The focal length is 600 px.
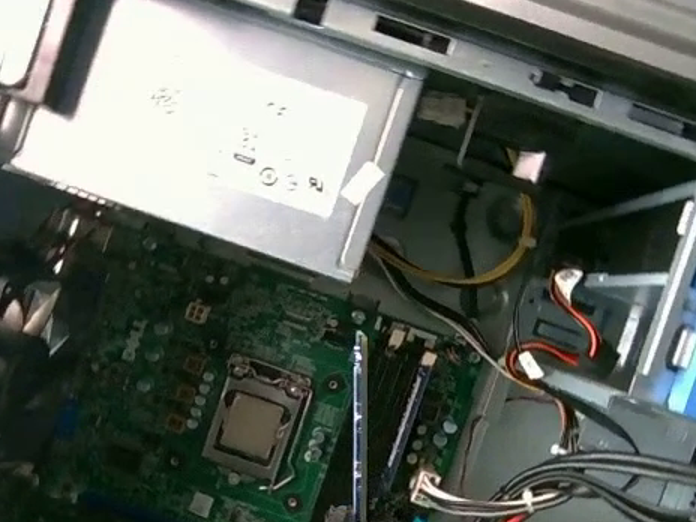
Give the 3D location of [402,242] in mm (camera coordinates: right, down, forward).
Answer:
(33, -11, 367)

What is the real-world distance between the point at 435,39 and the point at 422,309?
0.179 meters

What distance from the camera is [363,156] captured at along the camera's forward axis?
0.215 meters

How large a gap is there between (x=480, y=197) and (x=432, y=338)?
0.299ft

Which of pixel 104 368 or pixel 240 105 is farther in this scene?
pixel 104 368

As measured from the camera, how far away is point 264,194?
0.700ft

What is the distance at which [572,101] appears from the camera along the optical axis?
0.208 metres

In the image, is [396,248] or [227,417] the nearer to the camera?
[227,417]

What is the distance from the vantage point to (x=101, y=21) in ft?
0.702

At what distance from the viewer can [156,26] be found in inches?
8.46

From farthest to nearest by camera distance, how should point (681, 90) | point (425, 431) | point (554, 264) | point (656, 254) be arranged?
1. point (425, 431)
2. point (554, 264)
3. point (656, 254)
4. point (681, 90)

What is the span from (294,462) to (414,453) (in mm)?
71

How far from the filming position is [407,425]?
32.9cm

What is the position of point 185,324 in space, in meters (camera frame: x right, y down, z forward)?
(-0.097, 0.038, 0.350)

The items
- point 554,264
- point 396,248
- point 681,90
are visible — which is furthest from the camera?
point 396,248

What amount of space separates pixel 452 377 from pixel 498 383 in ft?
0.098

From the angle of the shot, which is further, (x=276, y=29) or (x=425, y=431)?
(x=425, y=431)

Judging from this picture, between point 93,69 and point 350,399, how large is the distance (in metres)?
0.224

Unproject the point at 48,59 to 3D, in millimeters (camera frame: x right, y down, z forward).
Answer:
(-103, -69, 204)

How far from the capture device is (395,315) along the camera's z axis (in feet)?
1.186

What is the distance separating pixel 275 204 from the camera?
21.3cm

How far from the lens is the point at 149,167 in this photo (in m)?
0.213

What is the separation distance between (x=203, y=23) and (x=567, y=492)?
0.879ft
